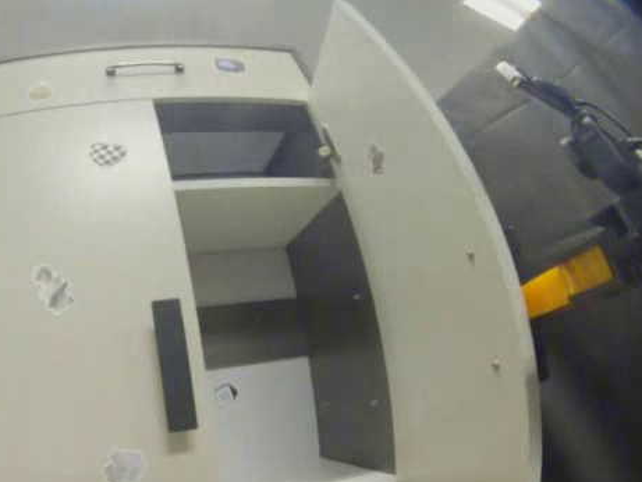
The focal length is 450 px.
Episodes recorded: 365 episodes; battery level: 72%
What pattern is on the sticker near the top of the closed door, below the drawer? Black and white checks
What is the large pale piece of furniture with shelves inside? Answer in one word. Cabinet
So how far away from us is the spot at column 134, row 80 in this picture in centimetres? ~59.6 centimeters
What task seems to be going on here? A robot seems to be opening or closing a cabinet door.
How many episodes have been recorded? 365 episodes have been recorded.
